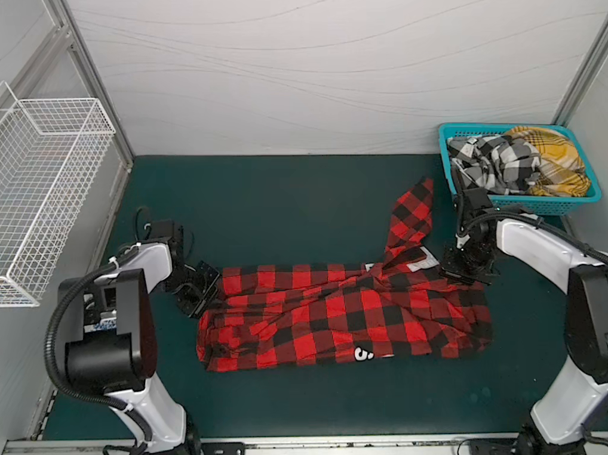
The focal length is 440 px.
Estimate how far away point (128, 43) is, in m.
1.014
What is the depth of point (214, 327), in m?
0.903
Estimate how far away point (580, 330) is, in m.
0.514
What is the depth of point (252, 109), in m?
1.135
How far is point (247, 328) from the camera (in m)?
0.913
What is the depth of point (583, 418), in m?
0.590
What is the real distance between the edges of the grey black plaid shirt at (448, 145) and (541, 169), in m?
0.234
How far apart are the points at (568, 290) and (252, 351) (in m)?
0.581
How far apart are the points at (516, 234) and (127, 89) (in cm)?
96.0
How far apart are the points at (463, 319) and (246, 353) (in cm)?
44.7
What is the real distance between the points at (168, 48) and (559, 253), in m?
0.909
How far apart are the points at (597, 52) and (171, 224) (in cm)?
101.9
